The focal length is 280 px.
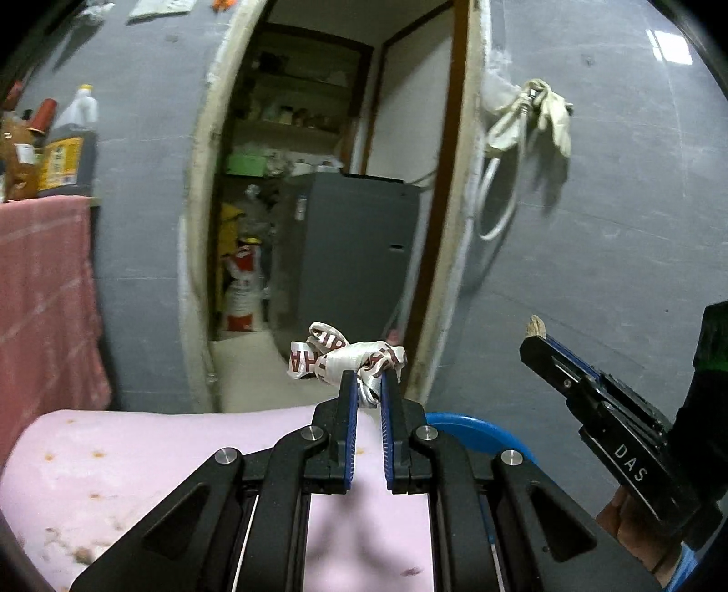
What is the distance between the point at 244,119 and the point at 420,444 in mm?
1955

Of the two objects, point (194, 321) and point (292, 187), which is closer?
point (194, 321)

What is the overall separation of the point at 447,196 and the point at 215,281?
3.950 feet

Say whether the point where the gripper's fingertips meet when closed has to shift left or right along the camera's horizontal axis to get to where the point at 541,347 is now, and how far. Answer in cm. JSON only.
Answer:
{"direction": "right", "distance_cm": 9.9}

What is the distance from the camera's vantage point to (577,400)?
0.097m

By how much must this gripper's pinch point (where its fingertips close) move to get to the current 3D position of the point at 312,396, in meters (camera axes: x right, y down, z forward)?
(-0.215, 0.331, 0.951)

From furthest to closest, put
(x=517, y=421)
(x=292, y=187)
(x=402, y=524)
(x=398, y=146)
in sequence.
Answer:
(x=398, y=146), (x=292, y=187), (x=517, y=421), (x=402, y=524)

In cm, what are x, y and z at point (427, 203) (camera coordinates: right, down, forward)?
(27.0, -44.3, 112.8)

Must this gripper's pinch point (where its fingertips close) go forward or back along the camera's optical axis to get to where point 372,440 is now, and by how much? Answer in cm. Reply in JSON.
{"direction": "forward", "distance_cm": 14.1}

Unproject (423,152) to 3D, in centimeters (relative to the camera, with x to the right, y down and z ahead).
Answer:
(27.1, -71.1, 113.4)

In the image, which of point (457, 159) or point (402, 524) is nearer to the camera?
point (402, 524)

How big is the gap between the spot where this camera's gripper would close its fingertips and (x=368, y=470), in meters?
0.155

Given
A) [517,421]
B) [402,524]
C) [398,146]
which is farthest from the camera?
[398,146]

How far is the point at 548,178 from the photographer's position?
0.606m

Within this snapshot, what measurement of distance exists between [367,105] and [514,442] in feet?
6.545

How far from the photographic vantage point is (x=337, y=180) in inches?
36.63

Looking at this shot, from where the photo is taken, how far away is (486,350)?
0.851 m

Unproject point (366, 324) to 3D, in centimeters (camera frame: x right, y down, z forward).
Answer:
(0.7, 7.9, 121.9)

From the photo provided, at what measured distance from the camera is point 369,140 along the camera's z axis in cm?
159.9

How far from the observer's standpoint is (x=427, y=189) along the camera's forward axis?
1.130 metres

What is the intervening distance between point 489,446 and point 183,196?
0.756 meters

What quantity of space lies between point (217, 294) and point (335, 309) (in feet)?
2.410

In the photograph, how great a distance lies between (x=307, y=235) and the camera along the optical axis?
0.950 metres

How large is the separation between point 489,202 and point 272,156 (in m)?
1.424

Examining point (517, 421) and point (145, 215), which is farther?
point (517, 421)

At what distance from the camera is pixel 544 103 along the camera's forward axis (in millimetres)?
485

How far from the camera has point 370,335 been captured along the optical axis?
1.249 meters
